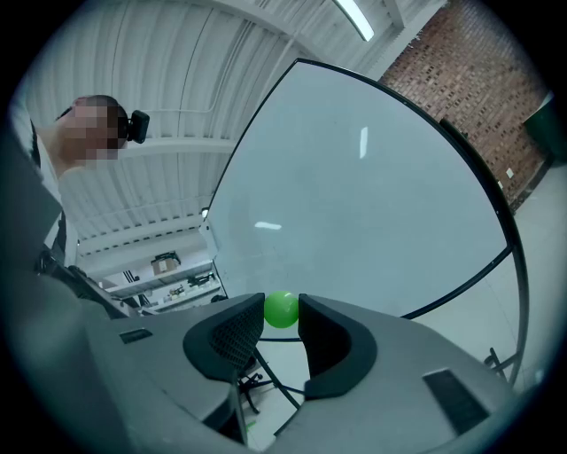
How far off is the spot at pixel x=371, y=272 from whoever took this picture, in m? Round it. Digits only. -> 0.33
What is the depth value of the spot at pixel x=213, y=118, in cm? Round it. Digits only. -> 139
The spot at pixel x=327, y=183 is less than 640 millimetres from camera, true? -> yes
